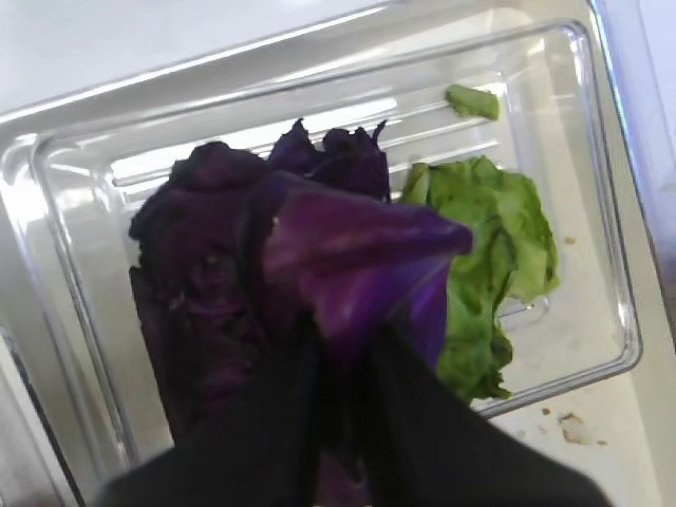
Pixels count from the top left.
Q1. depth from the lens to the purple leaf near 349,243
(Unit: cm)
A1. 10.0 cm from the camera.

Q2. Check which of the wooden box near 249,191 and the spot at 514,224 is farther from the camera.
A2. This photo doesn't show any wooden box.

